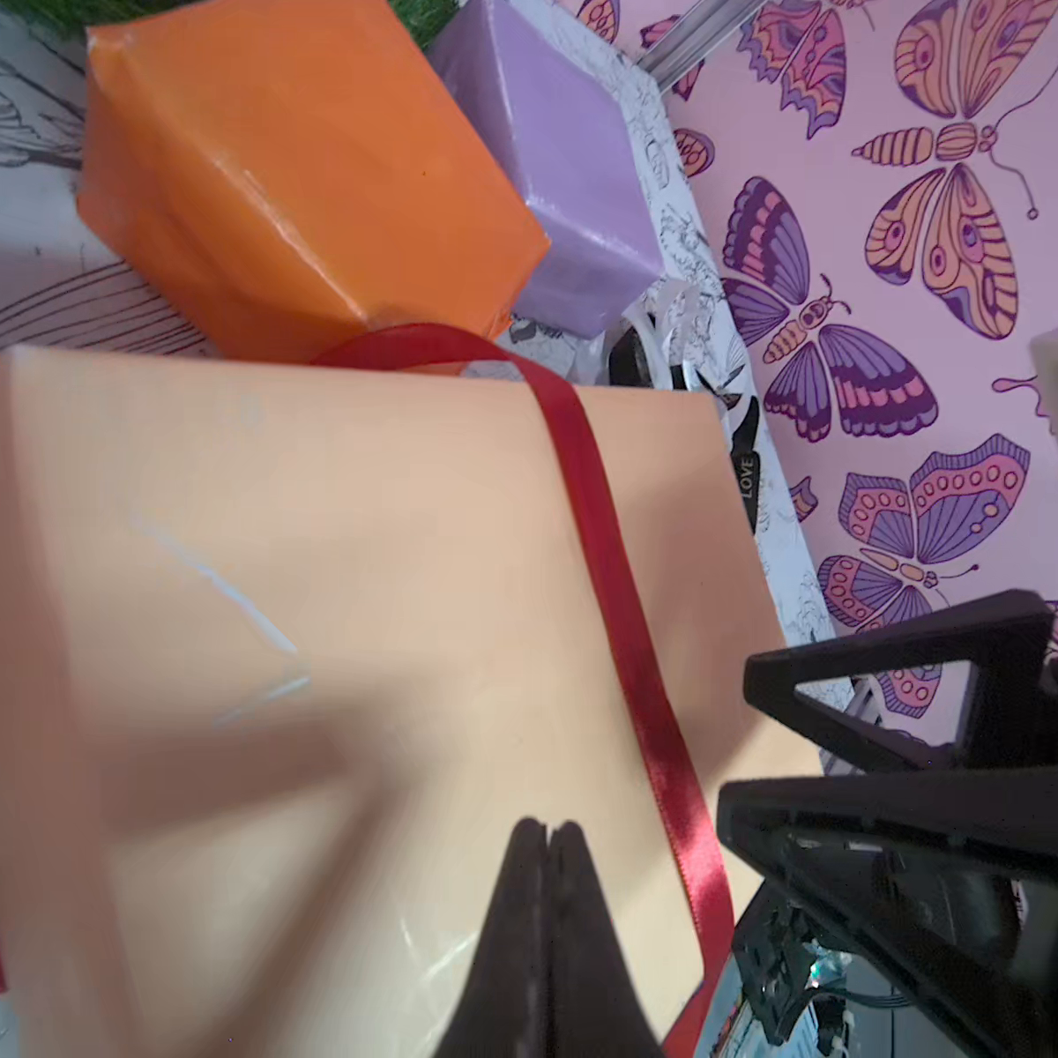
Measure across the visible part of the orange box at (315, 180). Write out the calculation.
True size ≈ 16.5 cm
Opposite edges: (82, 180), (508, 180)
Apparent size = 508 - 82 = 426 px
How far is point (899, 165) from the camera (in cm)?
60.4
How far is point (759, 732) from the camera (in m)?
0.214
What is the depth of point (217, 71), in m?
0.187
